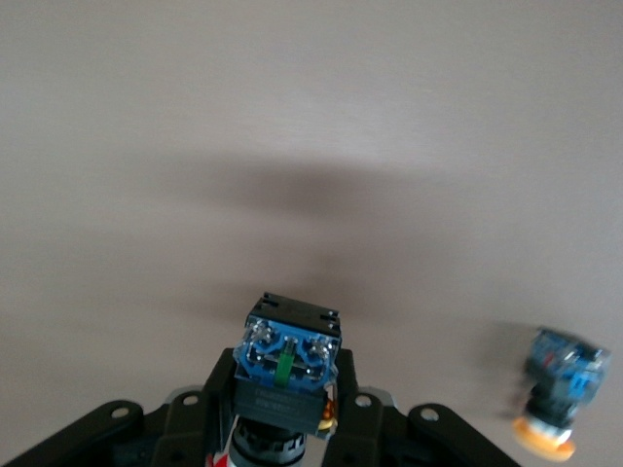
Question: Guess how far the yellow-capped button is from the lens. Use millimetres.
Answer: ~256 mm

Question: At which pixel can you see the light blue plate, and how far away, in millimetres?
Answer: not in frame

